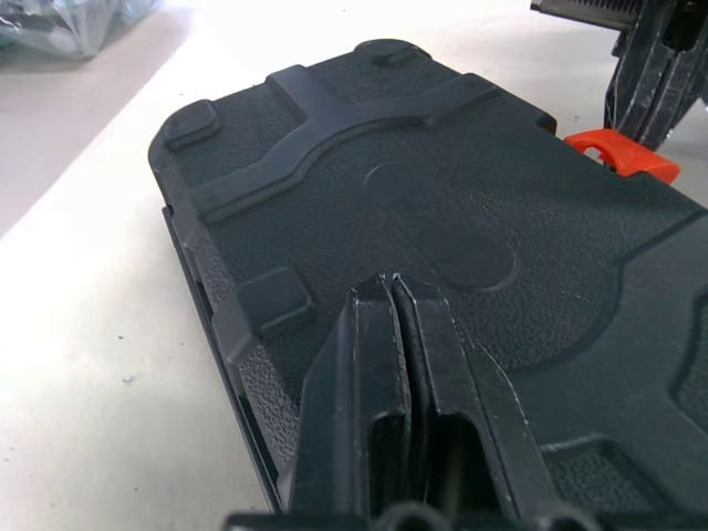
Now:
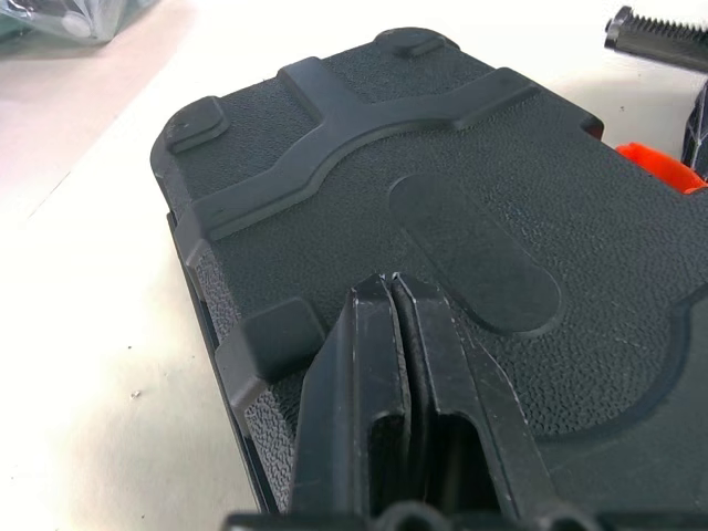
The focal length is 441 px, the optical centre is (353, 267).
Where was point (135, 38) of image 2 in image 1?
[120, 53]
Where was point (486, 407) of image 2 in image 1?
on the gripper
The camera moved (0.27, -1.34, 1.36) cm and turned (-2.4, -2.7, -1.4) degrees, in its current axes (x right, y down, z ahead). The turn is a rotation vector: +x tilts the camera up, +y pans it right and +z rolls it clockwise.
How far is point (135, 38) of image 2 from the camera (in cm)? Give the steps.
In image 1: (120, 53)
Lens distortion: small
Without the rotation = (120, 53) rotated by (2.4, 2.7, 1.4) degrees = (147, 30)
Shift in x = 147 - 135 = 12 px
Pixels from centre = 147 - 353 = -206 px
Depth = (focal length * move right - pixels from centre * move ahead) / shift = (441 * 0.27 - (-206) * 1.36) / 12 = (119.07 - (-280.16)) / 12 = 399.23 / 12 = 33.3 cm
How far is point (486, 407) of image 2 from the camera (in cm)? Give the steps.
In image 1: it moves with the camera, so can't triangulate
Depth by eye ≈ 5.9 cm
